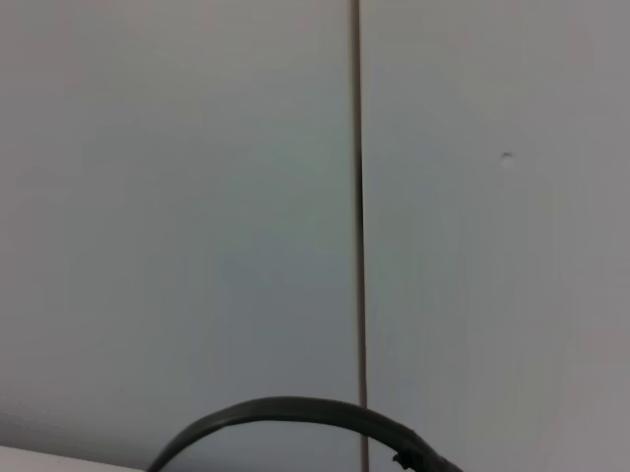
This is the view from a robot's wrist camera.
Q1. Distance of the light panelled wall at [198, 197] from the lens (inches)? Return JSON.
A1. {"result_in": 14.5}

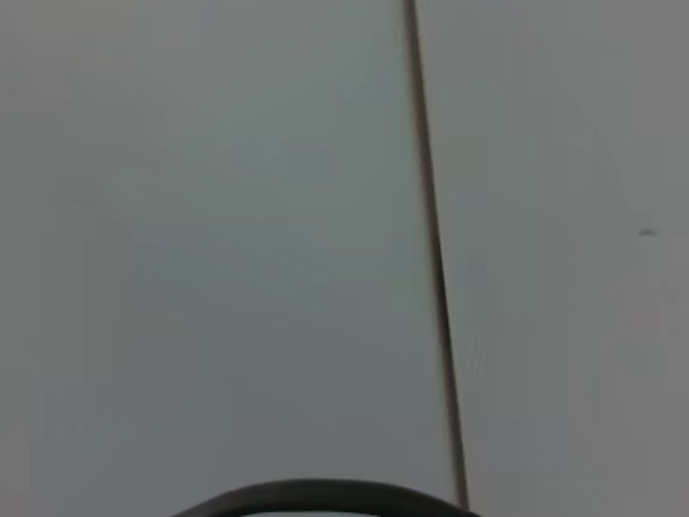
Q2. Distance of the handle at [304, 498] from the lens (inches)? Return JSON.
A2. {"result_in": 15.9}

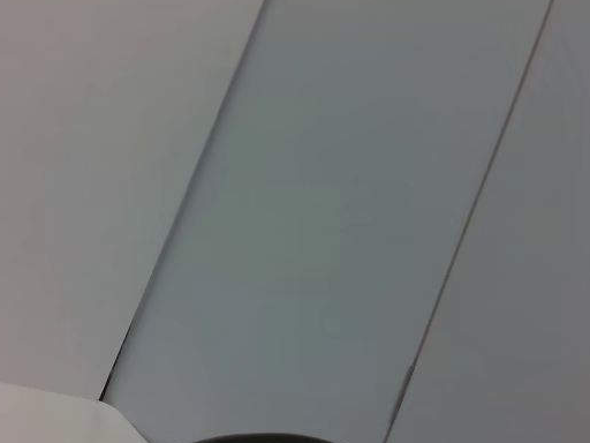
Q3. Distance of the wall at [335, 180] from the lens (inches)? Return JSON.
A3. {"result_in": 26.9}

